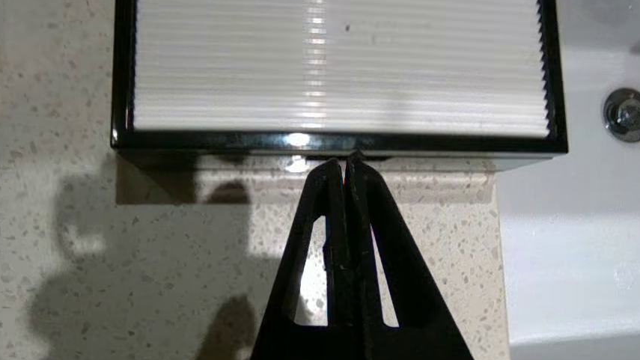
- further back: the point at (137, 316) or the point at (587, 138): The point at (587, 138).
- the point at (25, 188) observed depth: 26.7 centimetres.
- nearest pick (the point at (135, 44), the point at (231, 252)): The point at (135, 44).
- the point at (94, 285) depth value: 26.4 centimetres.
